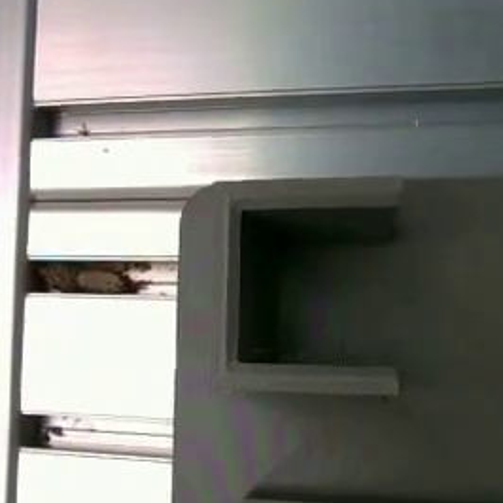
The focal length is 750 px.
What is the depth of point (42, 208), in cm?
19.2
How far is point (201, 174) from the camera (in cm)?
18.2
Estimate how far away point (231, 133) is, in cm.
18.0
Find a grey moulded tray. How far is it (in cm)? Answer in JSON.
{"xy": [278, 229], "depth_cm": 15.2}
